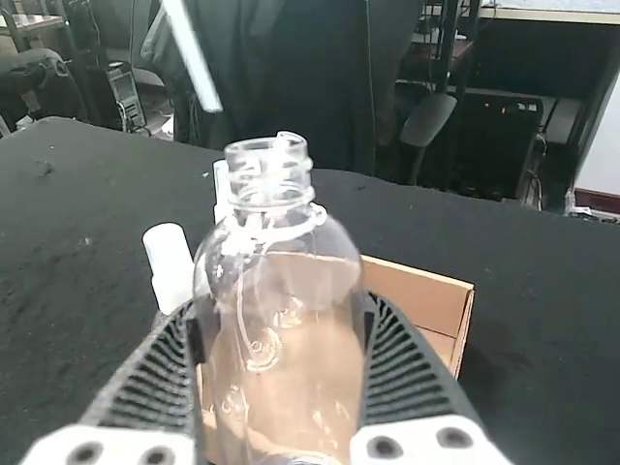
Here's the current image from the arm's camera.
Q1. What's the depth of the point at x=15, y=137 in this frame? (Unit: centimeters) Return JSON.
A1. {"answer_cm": 63.2}

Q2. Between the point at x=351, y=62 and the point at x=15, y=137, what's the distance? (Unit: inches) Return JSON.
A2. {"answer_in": 19.2}

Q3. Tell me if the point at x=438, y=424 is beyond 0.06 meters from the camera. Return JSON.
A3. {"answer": true}

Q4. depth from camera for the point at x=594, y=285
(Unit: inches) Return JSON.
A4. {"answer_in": 13.2}

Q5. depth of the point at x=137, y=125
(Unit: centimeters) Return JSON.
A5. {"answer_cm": 160.0}

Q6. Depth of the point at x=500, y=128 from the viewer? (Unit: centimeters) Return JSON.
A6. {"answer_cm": 134.8}

